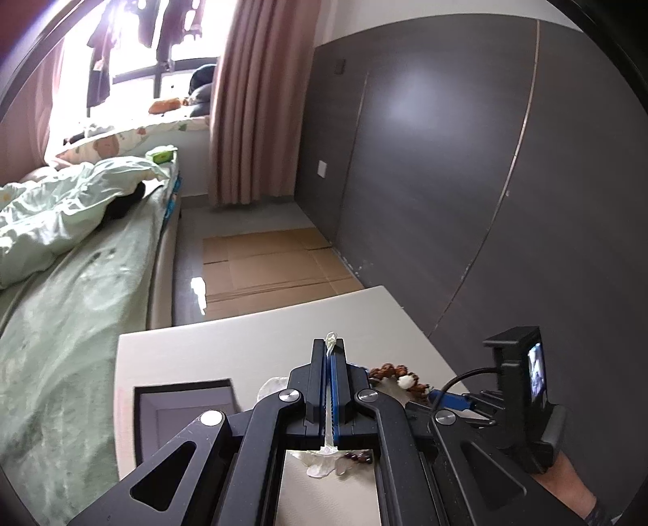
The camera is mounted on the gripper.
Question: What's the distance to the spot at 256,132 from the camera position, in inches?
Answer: Close to 49.6 inches.

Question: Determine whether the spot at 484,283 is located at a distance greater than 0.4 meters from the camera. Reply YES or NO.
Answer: YES

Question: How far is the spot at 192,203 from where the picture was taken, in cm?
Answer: Looks like 145.3 centimeters.

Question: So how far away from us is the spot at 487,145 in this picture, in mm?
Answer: Maybe 460 millimeters.

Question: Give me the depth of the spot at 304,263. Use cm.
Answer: It's roughly 118.9 centimeters from the lens.

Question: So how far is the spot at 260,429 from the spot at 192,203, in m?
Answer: I'd say 1.746 meters.

